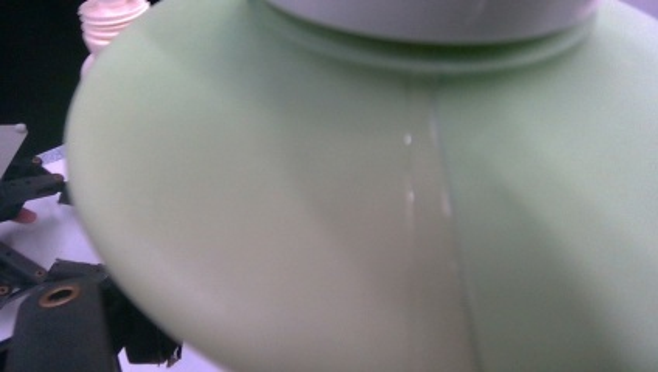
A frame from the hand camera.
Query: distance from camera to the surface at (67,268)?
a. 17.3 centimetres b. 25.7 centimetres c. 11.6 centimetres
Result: b
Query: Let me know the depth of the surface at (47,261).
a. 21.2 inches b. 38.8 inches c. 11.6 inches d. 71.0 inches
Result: c
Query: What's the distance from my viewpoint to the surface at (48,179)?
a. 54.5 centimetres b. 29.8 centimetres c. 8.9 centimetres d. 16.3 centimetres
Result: b
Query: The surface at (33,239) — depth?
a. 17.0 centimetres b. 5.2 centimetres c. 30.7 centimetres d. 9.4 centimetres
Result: c
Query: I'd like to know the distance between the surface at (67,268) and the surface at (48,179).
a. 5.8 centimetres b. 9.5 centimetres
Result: b
